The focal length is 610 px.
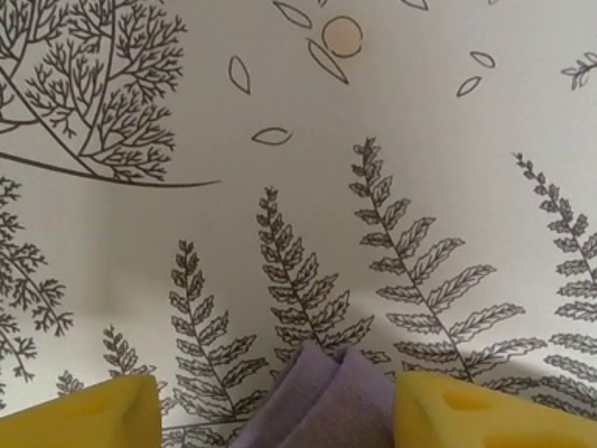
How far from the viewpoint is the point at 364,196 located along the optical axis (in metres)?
0.111

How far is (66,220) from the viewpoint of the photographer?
107mm

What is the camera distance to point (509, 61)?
4.32 inches

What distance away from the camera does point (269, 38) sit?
10.5 centimetres

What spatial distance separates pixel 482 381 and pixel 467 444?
50 millimetres

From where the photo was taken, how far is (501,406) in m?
0.080

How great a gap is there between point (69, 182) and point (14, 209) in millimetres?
11

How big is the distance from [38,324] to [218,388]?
0.115 ft

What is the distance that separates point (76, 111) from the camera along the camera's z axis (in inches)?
4.10

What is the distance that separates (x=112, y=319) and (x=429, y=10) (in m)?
0.080

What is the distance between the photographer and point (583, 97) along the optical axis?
112 mm

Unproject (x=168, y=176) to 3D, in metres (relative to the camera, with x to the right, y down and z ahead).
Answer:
(-0.023, -0.009, 0.107)

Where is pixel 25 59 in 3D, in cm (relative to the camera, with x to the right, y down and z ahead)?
(-4.8, -2.9, 10.2)

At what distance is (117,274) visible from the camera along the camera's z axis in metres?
0.109

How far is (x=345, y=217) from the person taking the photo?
0.365 feet

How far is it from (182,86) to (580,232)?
78mm

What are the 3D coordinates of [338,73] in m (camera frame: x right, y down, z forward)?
(0.007, -0.027, 0.107)

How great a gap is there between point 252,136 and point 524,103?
5.0 centimetres
